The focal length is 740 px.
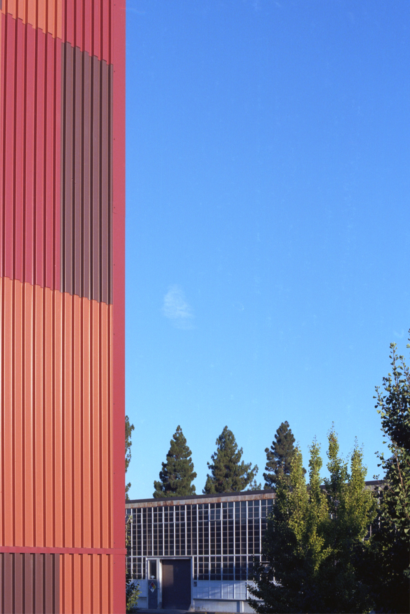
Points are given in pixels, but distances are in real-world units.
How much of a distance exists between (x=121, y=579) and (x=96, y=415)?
3209 mm

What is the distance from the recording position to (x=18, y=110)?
1452 centimetres

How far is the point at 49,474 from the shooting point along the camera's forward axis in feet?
44.5

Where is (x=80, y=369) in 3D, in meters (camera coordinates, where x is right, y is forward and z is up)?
(-2.43, 14.49, -1.23)

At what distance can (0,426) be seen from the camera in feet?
43.1

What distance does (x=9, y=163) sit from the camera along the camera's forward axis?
1418cm

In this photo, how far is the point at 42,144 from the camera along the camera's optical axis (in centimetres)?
1473

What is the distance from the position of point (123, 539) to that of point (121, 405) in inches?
103

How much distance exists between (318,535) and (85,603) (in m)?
16.3

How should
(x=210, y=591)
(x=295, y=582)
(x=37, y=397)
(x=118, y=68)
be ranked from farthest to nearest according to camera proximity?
(x=210, y=591), (x=295, y=582), (x=118, y=68), (x=37, y=397)

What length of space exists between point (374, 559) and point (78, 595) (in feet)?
22.0

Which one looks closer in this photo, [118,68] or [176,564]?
[118,68]

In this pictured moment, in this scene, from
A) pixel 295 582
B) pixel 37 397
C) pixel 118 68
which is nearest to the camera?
pixel 37 397

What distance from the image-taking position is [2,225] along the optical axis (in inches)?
547

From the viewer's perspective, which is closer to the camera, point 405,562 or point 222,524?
point 405,562

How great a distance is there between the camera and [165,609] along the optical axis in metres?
54.3

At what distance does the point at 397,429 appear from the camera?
16.3 metres

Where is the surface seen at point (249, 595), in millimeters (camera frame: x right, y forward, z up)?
(2845, 47219, -18325)

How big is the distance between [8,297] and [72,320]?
1409 mm

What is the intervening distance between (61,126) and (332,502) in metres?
21.3

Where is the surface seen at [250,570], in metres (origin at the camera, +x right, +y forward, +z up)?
(2.88, 46.62, -16.55)

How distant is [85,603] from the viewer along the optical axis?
45.0 feet
